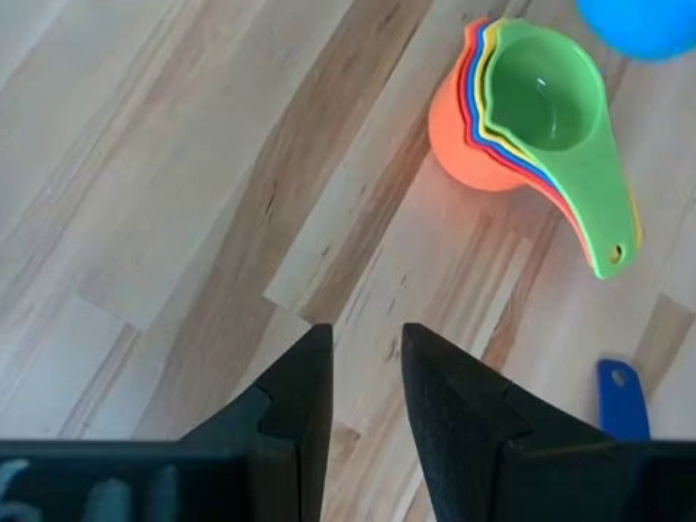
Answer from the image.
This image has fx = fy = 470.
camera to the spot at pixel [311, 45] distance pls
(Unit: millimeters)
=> 286mm
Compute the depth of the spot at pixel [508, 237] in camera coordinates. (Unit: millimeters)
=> 300mm
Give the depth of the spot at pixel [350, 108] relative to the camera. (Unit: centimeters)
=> 28.7cm
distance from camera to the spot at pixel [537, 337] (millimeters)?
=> 296mm
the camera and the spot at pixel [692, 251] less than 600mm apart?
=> Yes
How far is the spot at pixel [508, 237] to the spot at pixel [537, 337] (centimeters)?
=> 6.5cm
